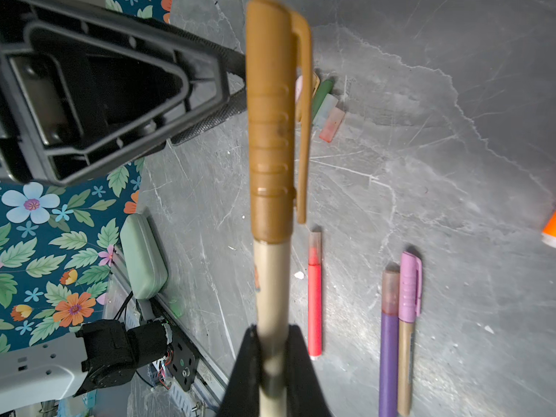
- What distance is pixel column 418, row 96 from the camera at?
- 23.6 centimeters
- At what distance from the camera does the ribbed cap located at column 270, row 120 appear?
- 6.1 centimeters
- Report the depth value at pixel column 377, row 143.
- 25.8 centimeters
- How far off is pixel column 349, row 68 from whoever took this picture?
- 27.7 centimeters
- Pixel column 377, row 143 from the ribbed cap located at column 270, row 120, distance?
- 22.8 centimeters
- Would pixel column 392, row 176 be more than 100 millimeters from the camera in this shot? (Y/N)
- Y
